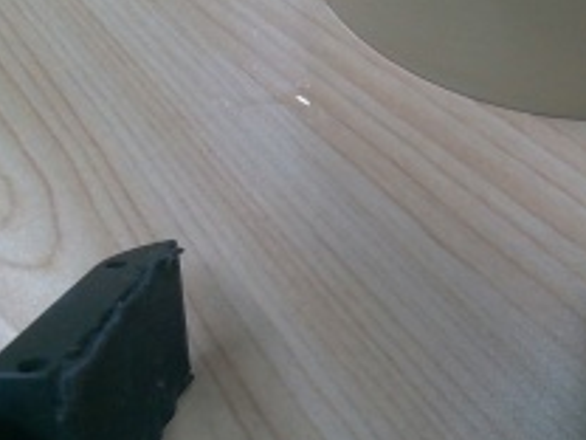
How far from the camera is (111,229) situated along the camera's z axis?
0.12 m

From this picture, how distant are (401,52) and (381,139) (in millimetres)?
21

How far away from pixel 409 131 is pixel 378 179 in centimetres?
1.3

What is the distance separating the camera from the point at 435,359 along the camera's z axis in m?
0.10

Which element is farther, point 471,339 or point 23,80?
point 23,80

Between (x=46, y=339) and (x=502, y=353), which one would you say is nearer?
(x=46, y=339)

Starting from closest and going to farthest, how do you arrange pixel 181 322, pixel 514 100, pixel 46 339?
pixel 46 339 → pixel 181 322 → pixel 514 100

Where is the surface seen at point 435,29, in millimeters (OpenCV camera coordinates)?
(28, -38, 119)

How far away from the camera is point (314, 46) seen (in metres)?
0.14

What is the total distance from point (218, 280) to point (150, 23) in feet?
0.23

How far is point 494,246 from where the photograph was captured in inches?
4.31

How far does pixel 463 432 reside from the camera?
3.69 inches

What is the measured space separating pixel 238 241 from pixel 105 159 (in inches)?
1.34

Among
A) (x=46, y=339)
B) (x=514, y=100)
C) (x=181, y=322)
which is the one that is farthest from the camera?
(x=514, y=100)

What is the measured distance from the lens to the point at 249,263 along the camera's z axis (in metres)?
0.11

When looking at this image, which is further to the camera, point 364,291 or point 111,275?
point 364,291

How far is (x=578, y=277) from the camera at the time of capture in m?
0.10

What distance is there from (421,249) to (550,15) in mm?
47

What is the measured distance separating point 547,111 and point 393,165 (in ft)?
0.11

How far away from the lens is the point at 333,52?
0.14 meters

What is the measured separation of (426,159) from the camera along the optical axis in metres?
0.12

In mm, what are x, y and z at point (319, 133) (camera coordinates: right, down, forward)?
(6, -18, 127)

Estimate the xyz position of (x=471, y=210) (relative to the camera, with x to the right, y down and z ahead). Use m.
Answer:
(0.034, -0.002, 0.114)
